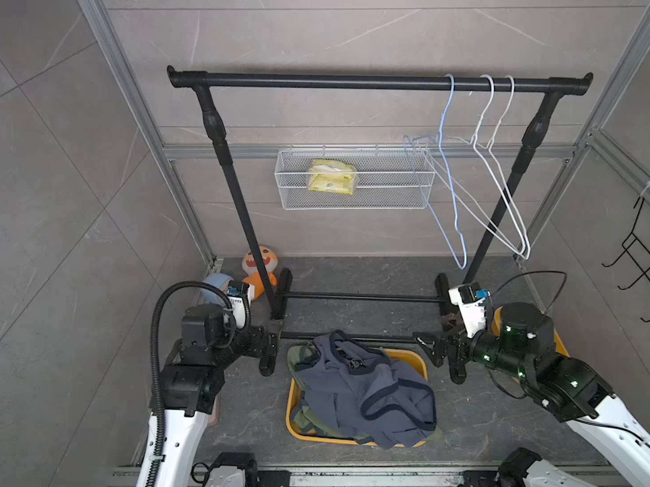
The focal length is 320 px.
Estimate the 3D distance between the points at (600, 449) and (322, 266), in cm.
94.6
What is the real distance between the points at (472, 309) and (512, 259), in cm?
83.1
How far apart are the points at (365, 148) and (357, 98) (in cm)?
12.6
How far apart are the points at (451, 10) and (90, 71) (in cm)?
79.5
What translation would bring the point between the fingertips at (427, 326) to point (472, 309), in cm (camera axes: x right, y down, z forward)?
5.5, -4.2, -9.9
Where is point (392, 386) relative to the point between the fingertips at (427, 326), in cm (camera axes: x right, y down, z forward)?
-6.8, 13.5, 3.4
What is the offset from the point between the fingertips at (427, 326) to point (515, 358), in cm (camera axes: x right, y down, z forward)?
10.5, 3.1, -14.8
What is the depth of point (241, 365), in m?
0.956
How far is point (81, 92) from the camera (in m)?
0.676
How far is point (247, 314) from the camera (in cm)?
56.3
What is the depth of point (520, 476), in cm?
63.7
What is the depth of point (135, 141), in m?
0.850
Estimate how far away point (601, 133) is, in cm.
86.9
